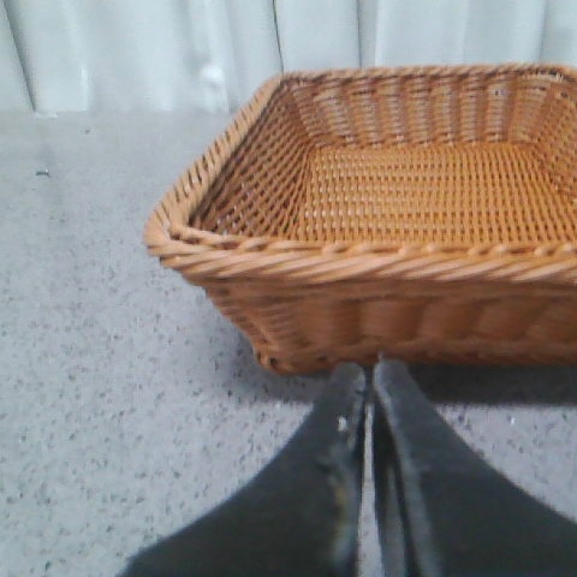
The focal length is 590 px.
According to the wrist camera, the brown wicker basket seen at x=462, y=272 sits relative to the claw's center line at 0.5 centimeters up.
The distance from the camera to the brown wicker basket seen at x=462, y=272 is 18.4 centimeters.
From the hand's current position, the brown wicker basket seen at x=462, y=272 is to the right.
